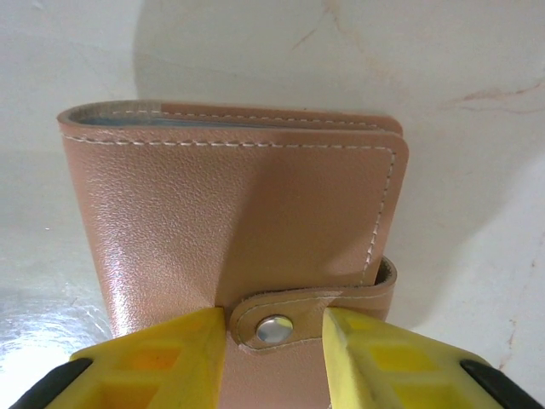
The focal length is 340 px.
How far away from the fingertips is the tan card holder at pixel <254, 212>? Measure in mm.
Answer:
38 millimeters
